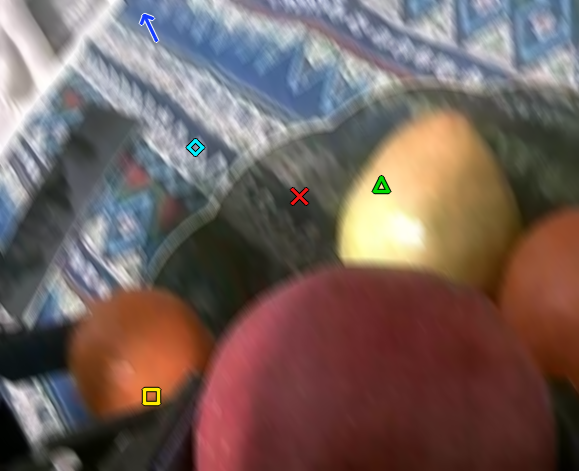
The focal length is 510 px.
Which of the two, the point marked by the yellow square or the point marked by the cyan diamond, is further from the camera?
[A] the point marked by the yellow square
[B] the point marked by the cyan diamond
[B]
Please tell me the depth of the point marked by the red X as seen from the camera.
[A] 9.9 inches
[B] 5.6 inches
[A]
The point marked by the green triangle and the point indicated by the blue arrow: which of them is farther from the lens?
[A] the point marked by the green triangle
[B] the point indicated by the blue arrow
[B]
